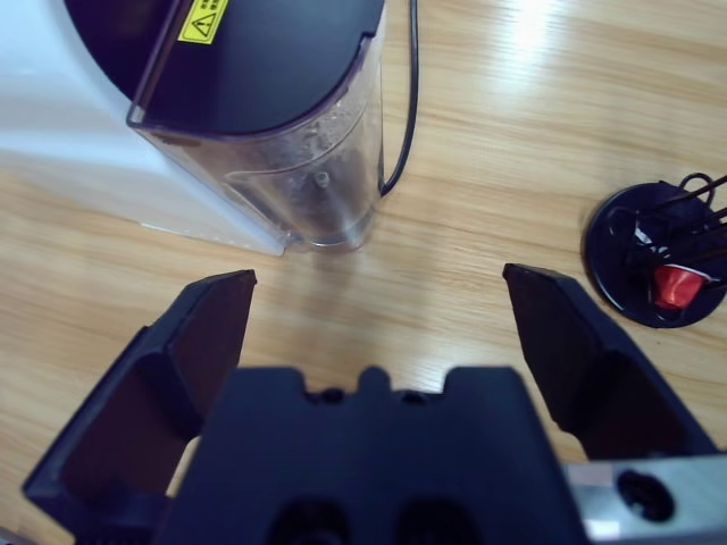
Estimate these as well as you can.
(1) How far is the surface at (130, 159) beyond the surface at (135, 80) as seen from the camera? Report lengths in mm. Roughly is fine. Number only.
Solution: 21
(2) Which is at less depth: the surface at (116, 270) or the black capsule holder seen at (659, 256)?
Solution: black capsule holder seen at (659, 256)
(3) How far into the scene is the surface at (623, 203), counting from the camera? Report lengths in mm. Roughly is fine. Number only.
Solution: 257
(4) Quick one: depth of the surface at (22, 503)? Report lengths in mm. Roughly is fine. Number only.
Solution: 256
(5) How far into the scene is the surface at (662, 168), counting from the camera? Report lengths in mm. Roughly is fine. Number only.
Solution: 267
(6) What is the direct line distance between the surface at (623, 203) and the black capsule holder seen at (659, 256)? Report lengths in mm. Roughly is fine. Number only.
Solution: 48
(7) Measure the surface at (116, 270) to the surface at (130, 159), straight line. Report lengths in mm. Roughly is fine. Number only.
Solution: 197
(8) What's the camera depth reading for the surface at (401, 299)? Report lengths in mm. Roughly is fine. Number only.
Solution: 264
